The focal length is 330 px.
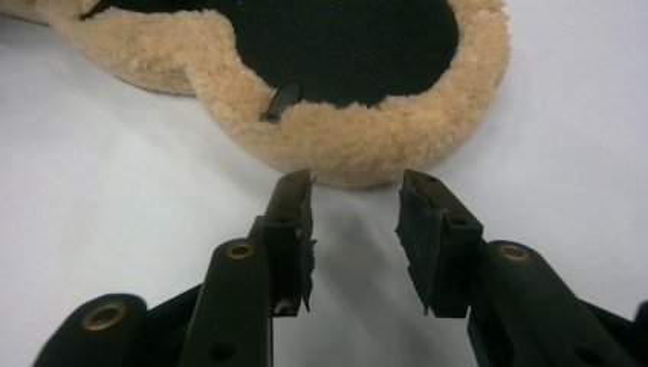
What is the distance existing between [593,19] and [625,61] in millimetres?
32

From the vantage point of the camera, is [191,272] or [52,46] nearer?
[191,272]

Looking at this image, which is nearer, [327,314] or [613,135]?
[327,314]

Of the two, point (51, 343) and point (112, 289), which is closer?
point (51, 343)

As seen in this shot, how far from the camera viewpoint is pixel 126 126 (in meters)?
0.144

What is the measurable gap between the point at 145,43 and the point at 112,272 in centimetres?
8.5

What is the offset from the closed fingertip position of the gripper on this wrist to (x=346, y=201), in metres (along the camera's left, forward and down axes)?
(0.000, 0.017, 0.000)

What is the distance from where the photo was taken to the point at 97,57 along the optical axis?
131 millimetres

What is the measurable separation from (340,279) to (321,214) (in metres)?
0.025

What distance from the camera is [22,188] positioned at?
0.130m

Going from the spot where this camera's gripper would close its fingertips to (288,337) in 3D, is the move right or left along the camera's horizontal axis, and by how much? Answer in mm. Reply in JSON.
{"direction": "left", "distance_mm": 20}

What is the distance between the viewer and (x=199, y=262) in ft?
0.387

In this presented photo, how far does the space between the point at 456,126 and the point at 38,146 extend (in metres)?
0.166

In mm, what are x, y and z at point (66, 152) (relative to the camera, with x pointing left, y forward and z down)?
(107, 137, -13)

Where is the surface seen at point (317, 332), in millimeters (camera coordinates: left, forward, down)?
(2, 109, 49)

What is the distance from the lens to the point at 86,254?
0.118 m

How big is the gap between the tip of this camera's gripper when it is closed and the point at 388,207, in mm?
23

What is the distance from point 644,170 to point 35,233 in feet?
0.794

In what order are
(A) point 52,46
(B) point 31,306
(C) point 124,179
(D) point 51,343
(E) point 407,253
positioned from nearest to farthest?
(D) point 51,343 → (E) point 407,253 → (B) point 31,306 → (C) point 124,179 → (A) point 52,46

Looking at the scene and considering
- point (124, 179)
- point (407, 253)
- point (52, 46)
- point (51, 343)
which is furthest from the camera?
point (52, 46)

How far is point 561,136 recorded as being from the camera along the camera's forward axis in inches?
5.72

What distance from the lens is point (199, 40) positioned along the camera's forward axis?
12.3cm

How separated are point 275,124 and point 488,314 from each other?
0.079 m

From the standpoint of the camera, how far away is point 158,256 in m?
0.119

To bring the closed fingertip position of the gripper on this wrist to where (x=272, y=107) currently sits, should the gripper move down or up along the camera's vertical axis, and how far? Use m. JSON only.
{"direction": "up", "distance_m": 0.032}

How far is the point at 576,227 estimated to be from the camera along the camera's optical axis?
4.98 inches

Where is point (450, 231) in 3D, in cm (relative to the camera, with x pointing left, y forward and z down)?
(-2.6, 6.8, 1.0)
